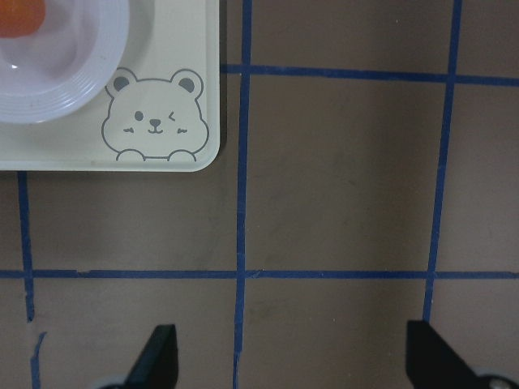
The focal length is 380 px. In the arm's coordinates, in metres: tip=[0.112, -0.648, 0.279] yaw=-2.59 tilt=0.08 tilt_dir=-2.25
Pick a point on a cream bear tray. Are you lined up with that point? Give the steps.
Cream bear tray: at (154, 119)
Where the gripper would land: (254, 223)
Gap right in the image ≈ -0.108 m
Gap up in the image ≈ 0.122 m
Image right, in the arm's axes = (cos(yaw), sin(yaw)) = (cos(-2.59), sin(-2.59)) = (-0.852, -0.524)
Image up, in the arm's axes = (-sin(yaw), cos(yaw)) = (0.524, -0.852)
Move = gap right × image right + gap up × image up = -0.108 × (-0.852, -0.524) + 0.122 × (0.524, -0.852) = (0.156, -0.047) m
Goal = tip + move = (0.112, -0.648) + (0.156, -0.047) = (0.268, -0.695) m
Distance to move = √(0.156² + (-0.047)²) = 0.163 m
Lined up (within 0.02 m)? 0.163 ≥ 0.02, so no
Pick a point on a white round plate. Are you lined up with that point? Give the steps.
White round plate: at (54, 69)
Where the gripper would land: (254, 223)
Gap right in the image ≈ -0.209 m
Gap up in the image ≈ 0.176 m
Image right, in the arm's axes = (cos(yaw), sin(yaw)) = (cos(-2.59), sin(-2.59)) = (-0.852, -0.524)
Image up, in the arm's axes = (-sin(yaw), cos(yaw)) = (0.524, -0.852)
Move = gap right × image right + gap up × image up = -0.209 × (-0.852, -0.524) + 0.176 × (0.524, -0.852) = (0.270, -0.040) m
Goal = tip + move = (0.112, -0.648) + (0.270, -0.040) = (0.382, -0.688) m
Distance to move = √(0.270² + (-0.040)²) = 0.273 m
Lined up (within 0.02 m)? 0.273 ≥ 0.02, so no
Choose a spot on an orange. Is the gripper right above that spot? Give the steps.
Orange: at (22, 16)
Where the gripper would land: (254, 223)
Gap right in the image ≈ -0.217 m
Gap up in the image ≈ 0.214 m
Image right, in the arm's axes = (cos(yaw), sin(yaw)) = (cos(-2.59), sin(-2.59)) = (-0.852, -0.524)
Image up, in the arm's axes = (-sin(yaw), cos(yaw)) = (0.524, -0.852)
Move = gap right × image right + gap up × image up = -0.217 × (-0.852, -0.524) + 0.214 × (0.524, -0.852) = (0.297, -0.069) m
Goal = tip + move = (0.112, -0.648) + (0.297, -0.069) = (0.409, -0.717) m
Distance to move = √(0.297² + (-0.069)²) = 0.305 m
Lined up (within 0.02 m)? 0.305 ≥ 0.02, so no
